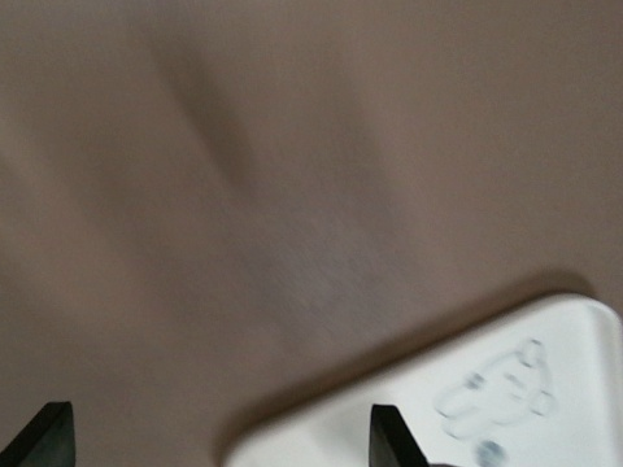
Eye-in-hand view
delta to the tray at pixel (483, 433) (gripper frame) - right 14.5 cm, down 6.0 cm and forward 12.4 cm
